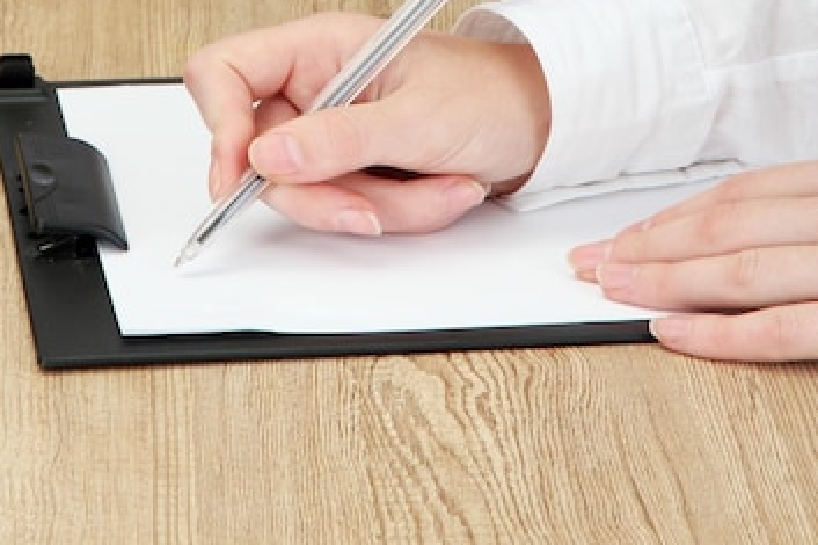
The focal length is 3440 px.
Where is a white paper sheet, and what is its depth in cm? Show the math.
Position in the image: (323, 265)
Endpoints: (68, 131), (643, 311)
Apparent size = √((643 − 68)² + (311 − 131)²) = 603 px
Real size ≈ 18.1 cm
Depth = focal length × real size ÷ apparent size = 3440 × 18.1 ÷ 603 = 103.3 cm
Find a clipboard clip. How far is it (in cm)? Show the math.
Position in the image: (61, 177)
Endpoints: (5, 56), (91, 251)
Apparent size = √((91 − 5)² + (251 − 56)²) = 213 px
Real size ≈ 6.5 cm
Depth = focal length × real size ÷ apparent size = 3440 × 6.5 ÷ 213 = 105.0 cm
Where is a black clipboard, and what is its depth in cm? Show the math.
Position in the image: (89, 214)
Endpoints: (10, 205), (649, 339)
Apparent size = √((649 − 10)² + (339 − 205)²) = 653 px
Real size ≈ 19.6 cm
Depth = focal length × real size ÷ apparent size = 3440 × 19.6 ÷ 653 = 103.3 cm
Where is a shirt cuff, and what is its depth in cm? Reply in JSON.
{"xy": [610, 77], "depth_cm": 109.3}
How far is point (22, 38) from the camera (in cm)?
119.5
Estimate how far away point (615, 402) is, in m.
0.968
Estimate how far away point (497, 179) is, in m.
1.075
